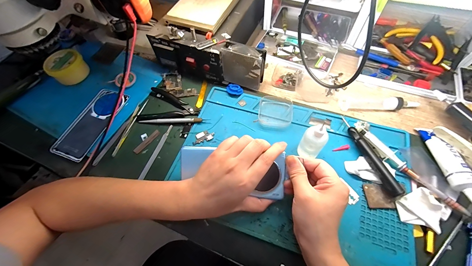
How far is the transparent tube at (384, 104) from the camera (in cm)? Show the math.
Edges: (337, 103), (420, 103)
Real span parallel to the image plane ≈ 16.0 cm
Span in the image = 420 - 337 = 83 px
Focal length ≈ 200 px
Distance from the camera = focal length · real span / span in the image = 200 · 16.0 / 83 = 38.6 cm
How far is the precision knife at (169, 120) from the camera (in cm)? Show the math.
Edges: (138, 121), (209, 119)
Real span parallel to the image plane ≈ 14.2 cm
Span in the image = √((209 - 138)² + (121 - 119)²) = 71 px
Distance from the camera = focal length · real span / span in the image = 200 · 14.2 / 71 = 40.0 cm
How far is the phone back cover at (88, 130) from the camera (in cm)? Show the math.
Edges: (117, 93), (61, 157)
Real span parallel to the image plane ≈ 17.3 cm
Span in the image = √((117 - 61)² + (157 - 93)²) = 85 px
Distance from the camera = focal length · real span / span in the image = 200 · 17.3 / 85 = 40.7 cm
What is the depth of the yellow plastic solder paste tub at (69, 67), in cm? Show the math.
Edges: (42, 67), (89, 67)
Real span parallel to the image plane ≈ 10.8 cm
Span in the image = 89 - 42 = 47 px
Distance from the camera = focal length · real span / span in the image = 200 · 10.8 / 47 = 46.0 cm
